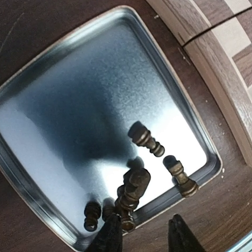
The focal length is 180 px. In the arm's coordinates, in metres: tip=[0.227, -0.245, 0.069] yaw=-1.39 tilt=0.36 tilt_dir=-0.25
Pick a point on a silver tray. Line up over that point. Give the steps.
Silver tray: pixel (75, 103)
Going straight down, the gripper lands at: (137, 192)
Error right in the image ≈ -0.048 m
Error up in the image ≈ 0.070 m
Image right, in the arm's axes = (cos(yaw), sin(yaw)) = (cos(-1.39), sin(-1.39)) = (0.180, -0.984)
Image up, in the arm's axes = (-sin(yaw), cos(yaw)) = (0.984, 0.180)
Move = error right × image right + error up × image up = -0.048 × (0.180, -0.984) + 0.070 × (0.984, 0.180) = (0.060, 0.060) m
Target = tip + move = (0.227, -0.245) + (0.060, 0.060) = (0.287, -0.185) m
Length of the move = √(0.060² + 0.060²) = 0.085 m
Lined up already (within 0.02 m)? 0.085 ≥ 0.02, so no
